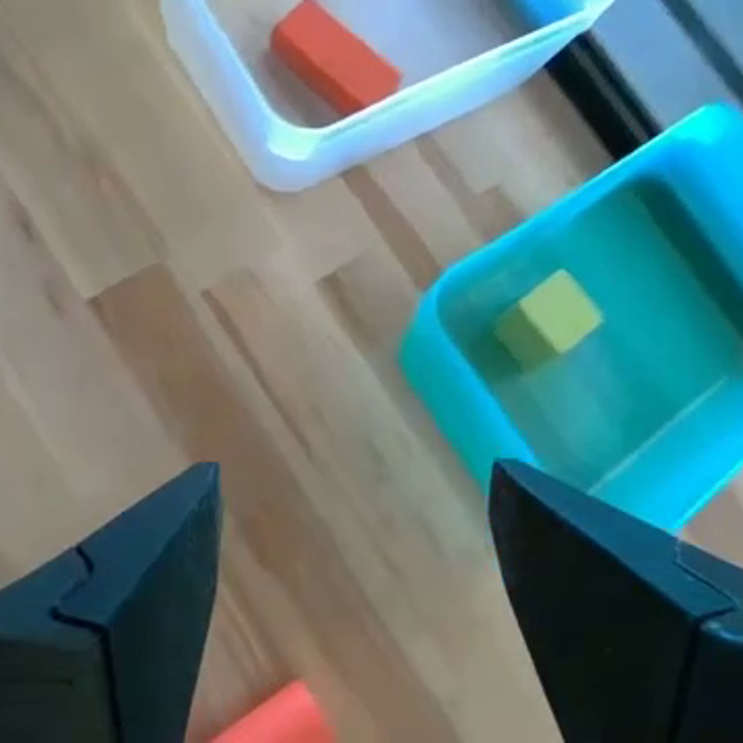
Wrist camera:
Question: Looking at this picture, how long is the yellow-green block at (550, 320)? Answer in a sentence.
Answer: I'd say 1.6 in.

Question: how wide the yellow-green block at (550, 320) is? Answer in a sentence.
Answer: It's about 1.1 in across.

